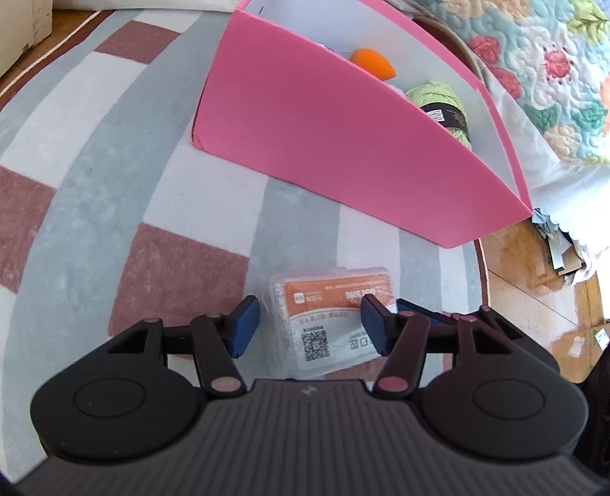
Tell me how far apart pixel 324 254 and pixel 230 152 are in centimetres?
9.8

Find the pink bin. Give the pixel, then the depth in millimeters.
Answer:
(324, 126), 158 millimeters

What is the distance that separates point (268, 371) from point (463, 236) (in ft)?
0.756

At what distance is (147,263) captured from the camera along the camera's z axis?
142mm

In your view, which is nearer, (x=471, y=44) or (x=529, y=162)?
(x=471, y=44)

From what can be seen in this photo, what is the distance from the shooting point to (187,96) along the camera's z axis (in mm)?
195

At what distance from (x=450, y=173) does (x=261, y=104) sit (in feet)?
0.440

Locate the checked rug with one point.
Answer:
(114,190)

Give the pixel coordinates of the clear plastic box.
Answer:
(327,320)

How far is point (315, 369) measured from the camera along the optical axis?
5.49 inches

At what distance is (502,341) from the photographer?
0.071 metres

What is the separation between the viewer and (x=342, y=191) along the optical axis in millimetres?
217

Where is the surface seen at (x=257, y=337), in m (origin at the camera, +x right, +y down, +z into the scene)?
(-0.030, 0.061, 0.160)

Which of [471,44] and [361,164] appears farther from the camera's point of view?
[471,44]

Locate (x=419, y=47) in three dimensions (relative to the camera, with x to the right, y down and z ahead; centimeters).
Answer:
(13.2, -22.2, 26.5)

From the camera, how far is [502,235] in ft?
1.405

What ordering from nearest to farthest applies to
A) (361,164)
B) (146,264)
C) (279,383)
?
(279,383) → (146,264) → (361,164)

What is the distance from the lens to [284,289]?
15.0cm

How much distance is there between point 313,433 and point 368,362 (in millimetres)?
160

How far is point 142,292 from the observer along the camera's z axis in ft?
0.442
